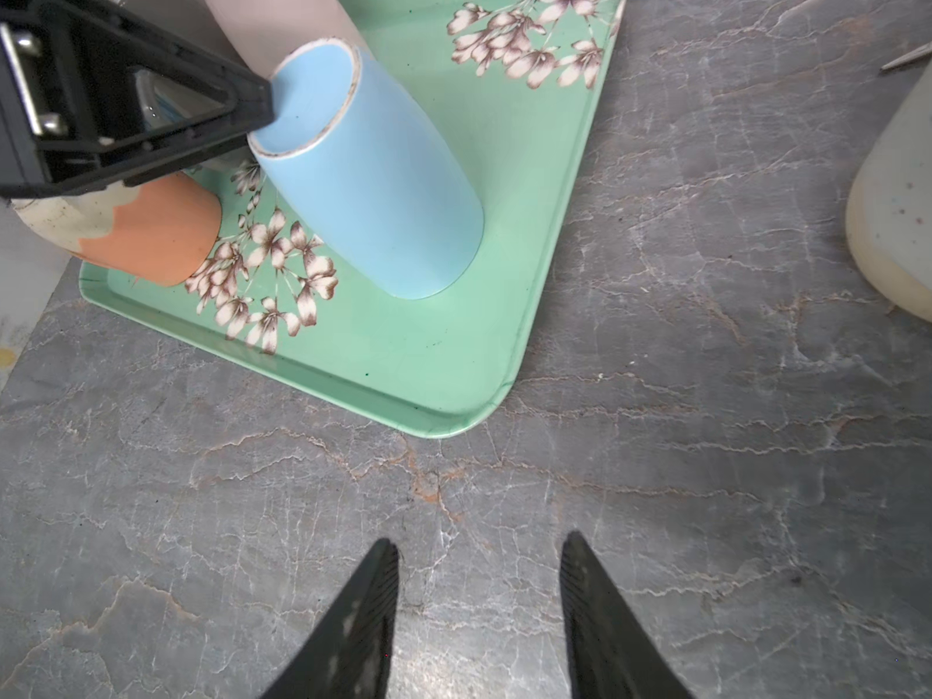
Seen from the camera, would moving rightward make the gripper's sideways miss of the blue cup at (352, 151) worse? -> yes
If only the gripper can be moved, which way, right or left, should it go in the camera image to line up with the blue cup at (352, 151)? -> left
